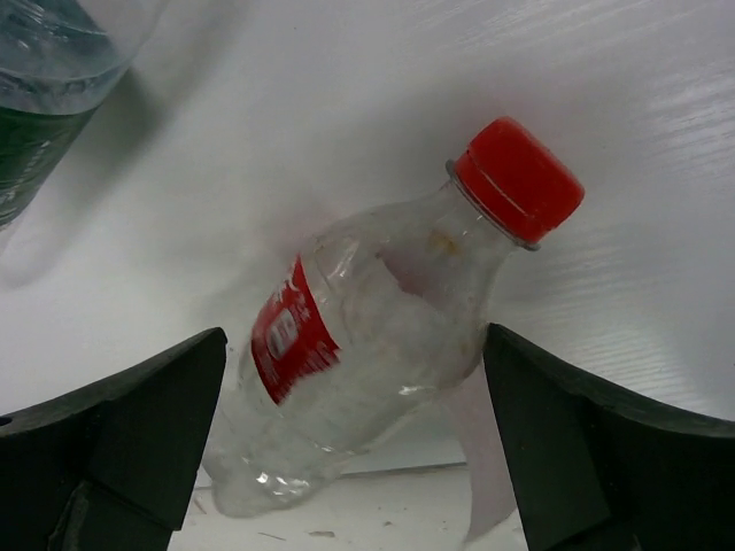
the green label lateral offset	3 inches left
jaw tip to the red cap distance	3 inches
